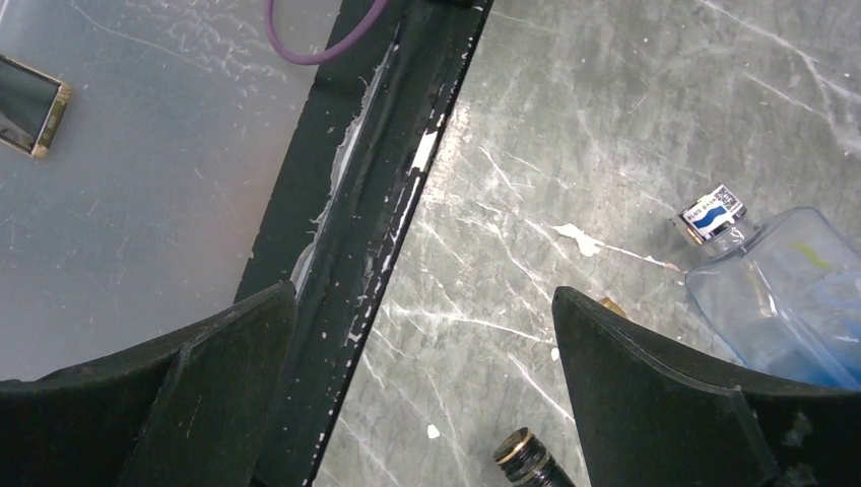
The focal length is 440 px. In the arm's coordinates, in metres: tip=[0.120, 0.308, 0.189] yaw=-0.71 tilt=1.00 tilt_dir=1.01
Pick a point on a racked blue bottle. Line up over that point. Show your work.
Racked blue bottle: pixel (776, 279)
Going straight down, the gripper lands at: (486, 293)
Gap right in the image ≈ 0.160 m
Gap up in the image ≈ 0.008 m
Image right, in the arm's axes = (cos(yaw), sin(yaw)) = (cos(-0.71), sin(-0.71)) = (0.758, -0.652)
Image up, in the arm's axes = (-sin(yaw), cos(yaw)) = (0.652, 0.758)
Move = gap right * image right + gap up * image up = 0.160 * (0.758, -0.652) + 0.008 * (0.652, 0.758) = (0.126, -0.098) m
Target = tip + move = (0.120, 0.308) + (0.126, -0.098) = (0.246, 0.210) m
Distance to move = sqrt(0.126^2 + (-0.098)^2) = 0.160 m
Lined up to begin with (within 0.02 m)? 0.160 >= 0.02, so no
